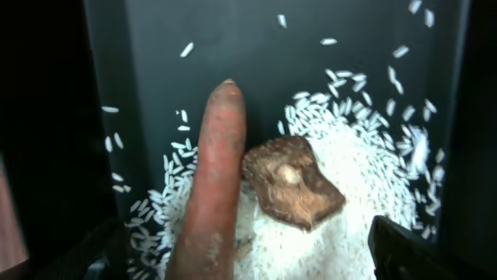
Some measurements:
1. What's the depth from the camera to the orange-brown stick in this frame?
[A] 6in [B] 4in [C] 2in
[B]
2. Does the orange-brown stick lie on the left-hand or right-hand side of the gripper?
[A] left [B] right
[A]
